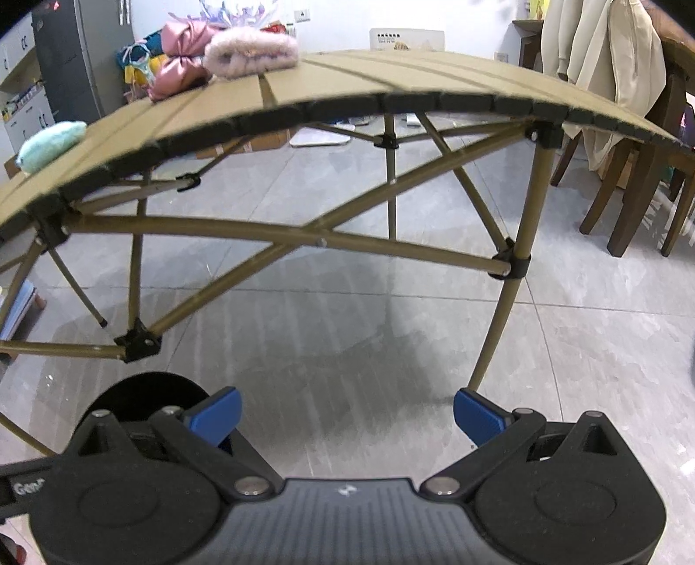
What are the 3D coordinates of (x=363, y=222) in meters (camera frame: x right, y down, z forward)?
(0.046, -0.177, 0.943)

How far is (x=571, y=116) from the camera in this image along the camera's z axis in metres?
0.147

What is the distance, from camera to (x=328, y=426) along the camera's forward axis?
1.671 ft

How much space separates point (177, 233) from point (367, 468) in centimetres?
43.6

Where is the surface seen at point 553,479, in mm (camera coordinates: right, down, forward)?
(42, 38, 47)

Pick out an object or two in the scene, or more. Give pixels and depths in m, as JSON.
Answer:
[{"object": "folding table", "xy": [391, 81], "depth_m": 0.149}, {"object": "tiled floor", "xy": [347, 304], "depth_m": 0.708}]

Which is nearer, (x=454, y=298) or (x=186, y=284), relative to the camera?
(x=454, y=298)

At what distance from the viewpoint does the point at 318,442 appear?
490mm

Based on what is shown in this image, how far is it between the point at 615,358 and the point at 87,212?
0.900 m

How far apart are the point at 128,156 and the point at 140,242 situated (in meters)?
0.265

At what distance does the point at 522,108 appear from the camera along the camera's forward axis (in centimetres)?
14.1

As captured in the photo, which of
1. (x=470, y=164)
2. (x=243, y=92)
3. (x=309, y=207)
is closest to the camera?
(x=243, y=92)

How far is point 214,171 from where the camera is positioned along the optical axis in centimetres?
138.5

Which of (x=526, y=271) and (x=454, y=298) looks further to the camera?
(x=454, y=298)

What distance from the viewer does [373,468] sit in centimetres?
44.9

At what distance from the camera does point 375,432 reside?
0.496m

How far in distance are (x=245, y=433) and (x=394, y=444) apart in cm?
25.8

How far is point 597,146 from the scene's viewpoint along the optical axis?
27.26 inches
